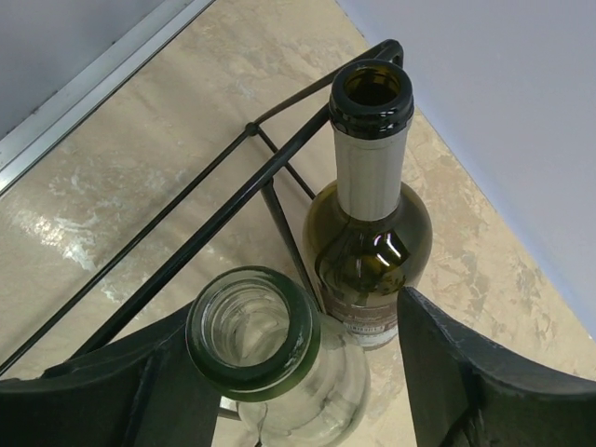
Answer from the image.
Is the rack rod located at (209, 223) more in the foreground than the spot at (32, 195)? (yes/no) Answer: Yes.
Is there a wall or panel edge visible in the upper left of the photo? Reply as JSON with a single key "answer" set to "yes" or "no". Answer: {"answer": "yes"}
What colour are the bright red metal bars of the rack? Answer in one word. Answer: Black
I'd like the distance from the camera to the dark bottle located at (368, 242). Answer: It's about 19.5 cm away.
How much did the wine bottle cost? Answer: The photo can't show what the bottle cost.
